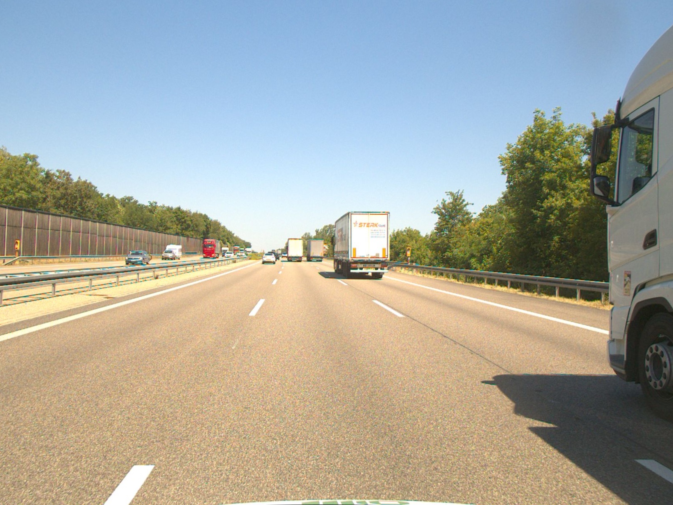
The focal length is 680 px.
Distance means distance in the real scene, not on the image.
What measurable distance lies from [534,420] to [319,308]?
41.9ft

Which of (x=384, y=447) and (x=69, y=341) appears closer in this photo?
(x=384, y=447)

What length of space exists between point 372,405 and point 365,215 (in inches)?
1368

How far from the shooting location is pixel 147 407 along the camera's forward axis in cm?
666

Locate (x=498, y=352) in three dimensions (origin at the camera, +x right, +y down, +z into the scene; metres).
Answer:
(2.53, 1.49, 10.67)

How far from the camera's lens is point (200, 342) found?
11415mm

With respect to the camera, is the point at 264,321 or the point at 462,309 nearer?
the point at 264,321

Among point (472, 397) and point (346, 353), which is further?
point (346, 353)

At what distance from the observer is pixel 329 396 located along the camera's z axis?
7332 millimetres

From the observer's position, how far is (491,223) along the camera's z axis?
179 feet

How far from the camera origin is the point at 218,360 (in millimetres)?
9554

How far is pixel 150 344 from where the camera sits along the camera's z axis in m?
11.2

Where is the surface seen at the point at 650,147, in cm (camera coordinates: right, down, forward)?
(293, -94, 639)

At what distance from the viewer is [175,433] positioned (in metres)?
5.73

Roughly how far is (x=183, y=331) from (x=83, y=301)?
8462mm

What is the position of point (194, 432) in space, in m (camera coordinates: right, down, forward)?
(-1.20, 1.46, 5.75)

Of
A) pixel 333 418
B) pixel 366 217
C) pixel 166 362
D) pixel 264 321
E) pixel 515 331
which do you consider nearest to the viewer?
pixel 333 418

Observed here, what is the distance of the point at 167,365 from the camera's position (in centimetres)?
910

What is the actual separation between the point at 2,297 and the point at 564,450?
752 inches

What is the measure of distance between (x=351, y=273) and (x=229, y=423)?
37609 millimetres

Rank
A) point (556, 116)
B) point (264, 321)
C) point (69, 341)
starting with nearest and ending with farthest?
point (69, 341), point (264, 321), point (556, 116)

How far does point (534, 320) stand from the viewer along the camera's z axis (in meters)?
16.3

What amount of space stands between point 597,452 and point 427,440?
1.32m
